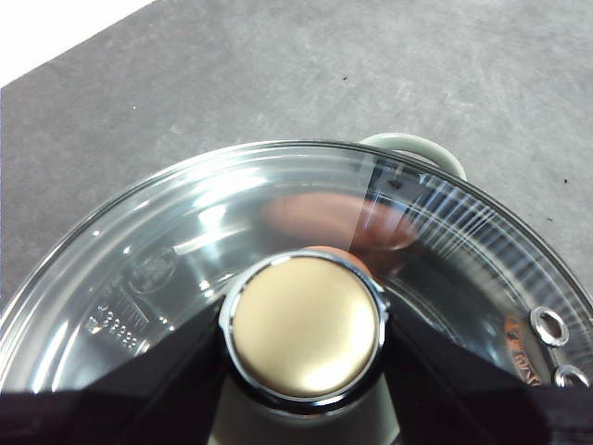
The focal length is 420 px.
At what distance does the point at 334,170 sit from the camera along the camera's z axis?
0.213m

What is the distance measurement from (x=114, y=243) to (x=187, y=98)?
29.9 centimetres

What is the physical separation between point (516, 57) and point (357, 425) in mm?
510

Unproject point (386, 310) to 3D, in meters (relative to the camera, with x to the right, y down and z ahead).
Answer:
(0.023, 0.024, 0.116)

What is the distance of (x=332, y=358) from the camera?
3.98 inches

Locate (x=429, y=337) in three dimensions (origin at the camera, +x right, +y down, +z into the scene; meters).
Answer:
(0.030, 0.027, 0.099)

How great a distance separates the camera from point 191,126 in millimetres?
424

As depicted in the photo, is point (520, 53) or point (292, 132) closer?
point (292, 132)

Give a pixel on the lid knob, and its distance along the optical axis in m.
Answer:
(306,329), 0.105 m

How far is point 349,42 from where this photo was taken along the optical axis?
0.508 m

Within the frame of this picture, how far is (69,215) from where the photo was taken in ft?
1.192

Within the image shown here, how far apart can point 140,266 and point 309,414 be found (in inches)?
4.85

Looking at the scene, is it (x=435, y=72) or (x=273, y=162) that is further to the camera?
(x=435, y=72)

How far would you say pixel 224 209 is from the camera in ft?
0.681

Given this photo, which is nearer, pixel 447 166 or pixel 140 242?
pixel 140 242

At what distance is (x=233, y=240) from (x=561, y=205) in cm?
31.3

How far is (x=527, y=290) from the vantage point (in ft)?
0.589

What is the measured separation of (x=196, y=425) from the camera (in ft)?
0.348
